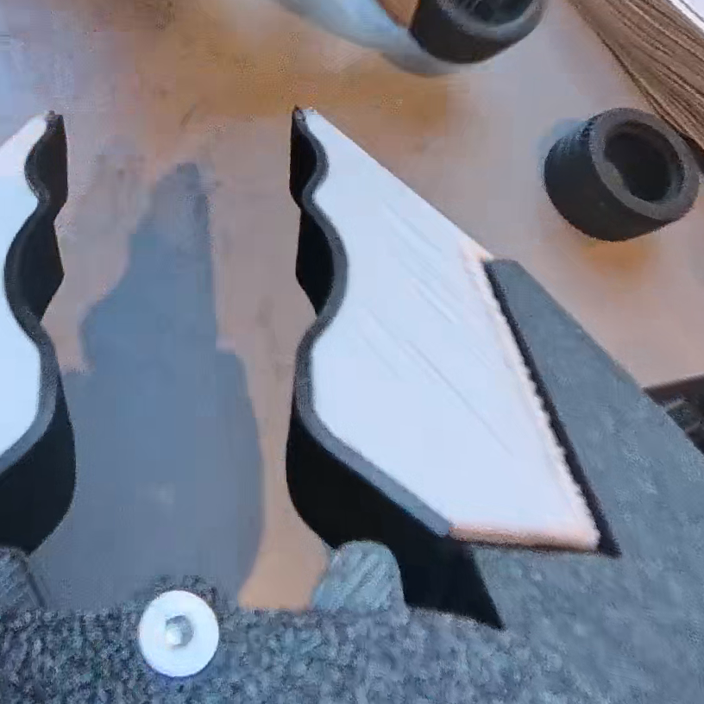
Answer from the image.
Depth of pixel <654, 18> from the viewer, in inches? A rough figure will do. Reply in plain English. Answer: The depth of pixel <654, 18> is 11 in.
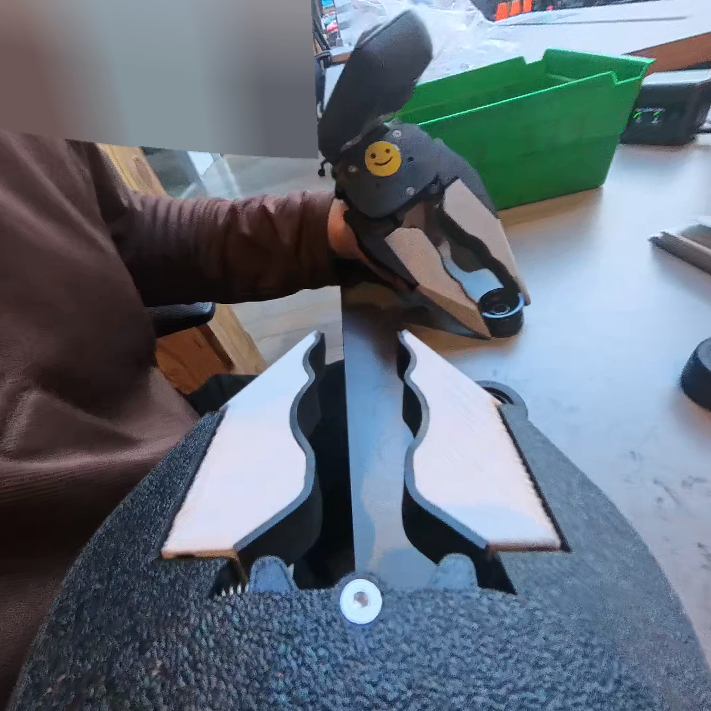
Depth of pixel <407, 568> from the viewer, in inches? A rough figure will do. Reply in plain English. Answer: The depth of pixel <407, 568> is 6 in.
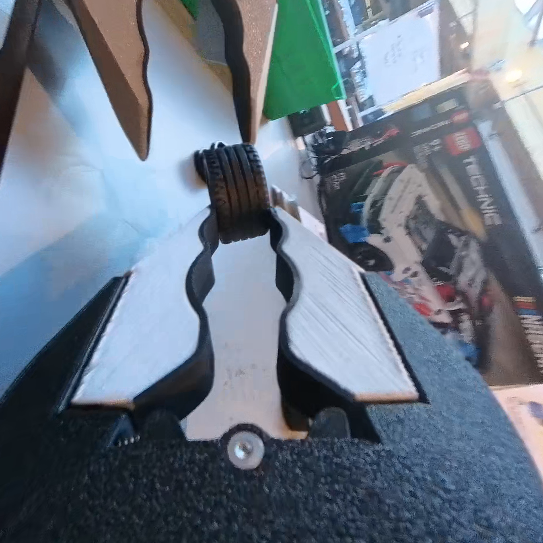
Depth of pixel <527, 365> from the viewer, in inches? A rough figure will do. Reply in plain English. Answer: The depth of pixel <527, 365> is 17 in.
